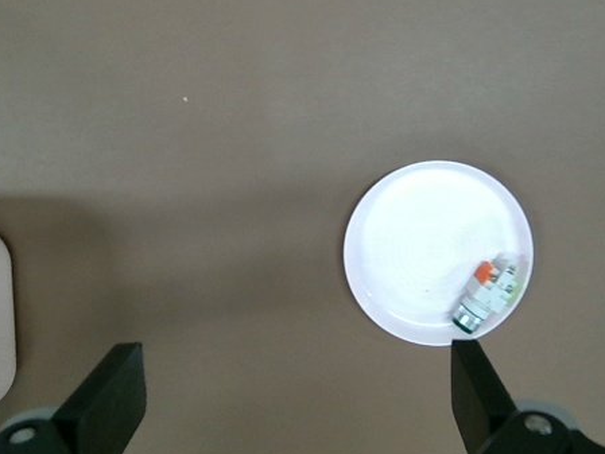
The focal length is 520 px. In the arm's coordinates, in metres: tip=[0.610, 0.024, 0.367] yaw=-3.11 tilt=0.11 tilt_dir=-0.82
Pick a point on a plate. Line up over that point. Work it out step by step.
Plate: at (438, 218)
Where the gripper would land: (343, 206)
Error right in the image ~ 0.097 m
Error up in the image ~ -0.013 m
Image right, in the arm's axes = (cos(yaw), sin(yaw)) = (cos(-3.11), sin(-3.11)) = (-1.000, -0.032)
Image up, in the arm's axes = (-sin(yaw), cos(yaw)) = (0.032, -1.000)
Move = error right * image right + error up * image up = 0.097 * (-1.000, -0.032) + (-0.013) * (0.032, -1.000) = (-0.097, 0.010) m
New position = tip + move = (0.610, 0.024) + (-0.097, 0.010) = (0.513, 0.034) m
Distance to move = sqrt((-0.097)**2 + 0.010**2) = 0.098 m
Already lined up (within 0.02 m)? 0.098 >= 0.02, so no
